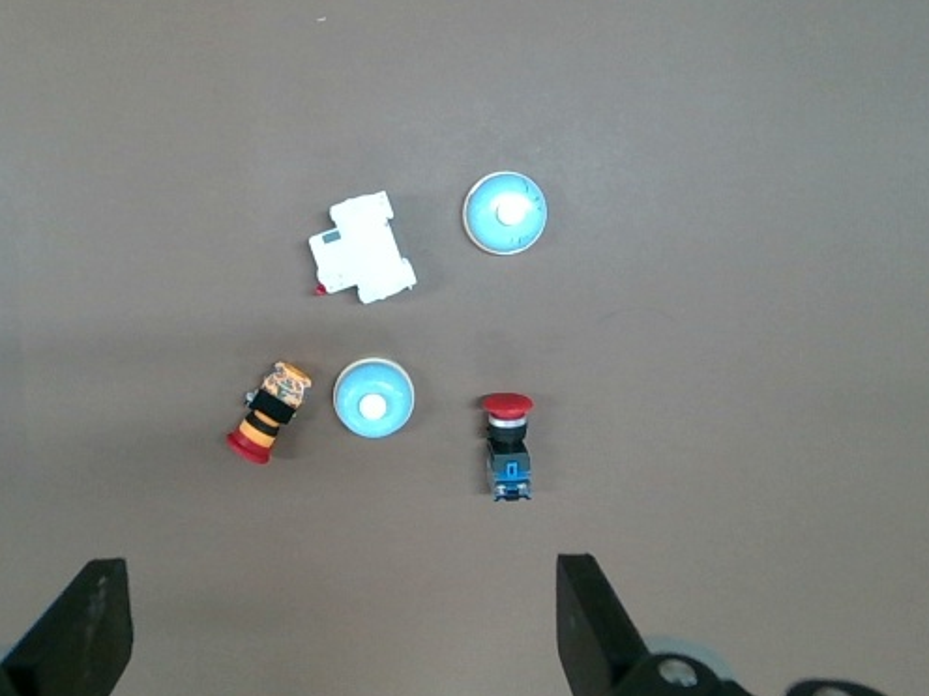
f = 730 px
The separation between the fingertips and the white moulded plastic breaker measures 15.3 inches.
